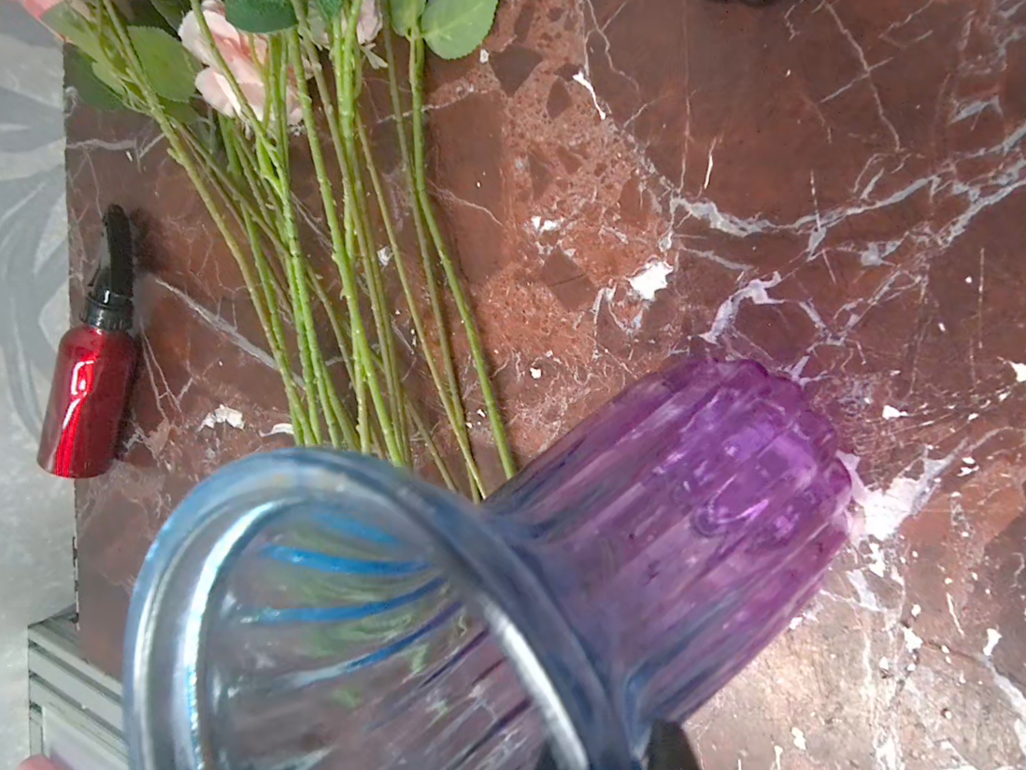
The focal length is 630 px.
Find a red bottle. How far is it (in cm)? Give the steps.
Pixel: (98, 350)
Endpoints: (73, 477), (124, 212)
Size in the image = √((124 − 73)² + (477 − 212)²) = 270 px
Actual size ≈ 19.8 cm
Depth = focal length × actual size / size in the image = 630 × 19.8 / 270 = 46.2 cm
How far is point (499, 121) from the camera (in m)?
0.334
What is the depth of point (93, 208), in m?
0.521
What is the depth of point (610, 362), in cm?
31.3
